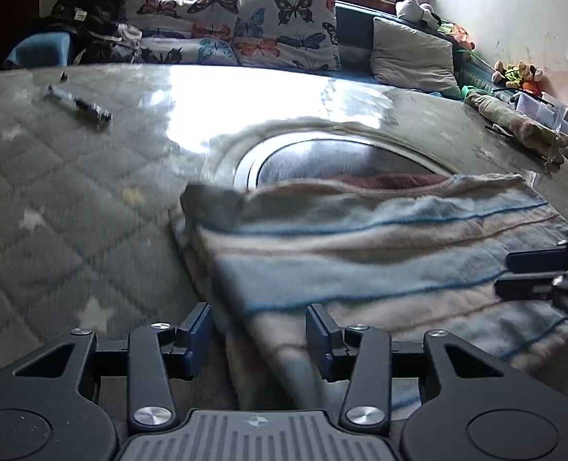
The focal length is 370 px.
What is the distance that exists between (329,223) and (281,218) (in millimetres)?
36

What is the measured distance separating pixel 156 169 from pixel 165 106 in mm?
135

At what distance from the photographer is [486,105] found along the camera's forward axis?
624mm

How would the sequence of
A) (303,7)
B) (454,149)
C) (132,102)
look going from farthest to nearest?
(303,7) → (454,149) → (132,102)

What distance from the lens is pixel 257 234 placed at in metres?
0.23

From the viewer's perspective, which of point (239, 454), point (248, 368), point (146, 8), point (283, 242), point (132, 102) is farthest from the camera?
point (146, 8)

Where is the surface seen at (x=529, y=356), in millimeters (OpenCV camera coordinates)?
(167, 86, 196)

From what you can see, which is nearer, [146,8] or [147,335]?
[147,335]

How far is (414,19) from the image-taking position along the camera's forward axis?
1975 millimetres

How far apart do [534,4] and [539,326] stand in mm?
2478

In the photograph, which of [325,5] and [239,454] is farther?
[325,5]

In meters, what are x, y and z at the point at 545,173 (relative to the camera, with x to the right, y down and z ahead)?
(0.445, -0.092, 0.496)

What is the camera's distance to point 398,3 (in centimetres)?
202.2

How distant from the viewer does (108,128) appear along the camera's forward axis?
1.064 feet

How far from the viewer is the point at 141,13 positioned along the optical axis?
4.753 feet

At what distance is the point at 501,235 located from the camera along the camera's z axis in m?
0.30

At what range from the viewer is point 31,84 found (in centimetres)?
39.1

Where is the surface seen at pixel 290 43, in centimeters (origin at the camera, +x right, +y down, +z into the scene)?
(4.5, -96.4, 171.7)

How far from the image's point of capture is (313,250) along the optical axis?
0.23m

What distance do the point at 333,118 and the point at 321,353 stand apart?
14.83 inches

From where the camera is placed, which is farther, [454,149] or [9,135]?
[454,149]

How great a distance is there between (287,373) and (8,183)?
260 millimetres

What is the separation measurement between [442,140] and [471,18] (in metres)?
2.53
